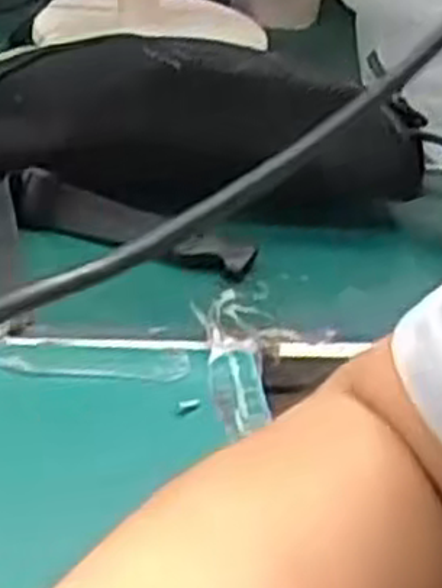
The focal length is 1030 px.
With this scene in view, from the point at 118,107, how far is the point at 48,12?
0.892ft

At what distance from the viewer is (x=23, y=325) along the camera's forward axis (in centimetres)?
49.2

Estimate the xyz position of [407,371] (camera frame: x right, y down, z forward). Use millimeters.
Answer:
(54, 22, 309)

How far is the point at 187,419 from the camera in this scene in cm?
45.5

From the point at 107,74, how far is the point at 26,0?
36.4cm

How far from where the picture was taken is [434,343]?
11.88 inches

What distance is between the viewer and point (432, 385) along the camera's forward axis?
299 mm

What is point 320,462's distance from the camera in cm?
29.7

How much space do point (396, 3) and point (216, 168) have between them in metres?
0.208

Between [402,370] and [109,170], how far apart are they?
0.326 metres

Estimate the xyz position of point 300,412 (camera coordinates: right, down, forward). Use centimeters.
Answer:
(2.4, 3.6, 32.7)

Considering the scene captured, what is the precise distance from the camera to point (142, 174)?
607mm

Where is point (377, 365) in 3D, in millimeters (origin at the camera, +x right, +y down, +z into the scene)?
(49, 22, 334)

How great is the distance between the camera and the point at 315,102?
619 millimetres

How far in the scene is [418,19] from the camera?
0.733 metres

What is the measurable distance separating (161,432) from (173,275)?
12.2 centimetres

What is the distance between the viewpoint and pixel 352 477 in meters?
0.289

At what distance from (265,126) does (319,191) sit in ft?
0.166
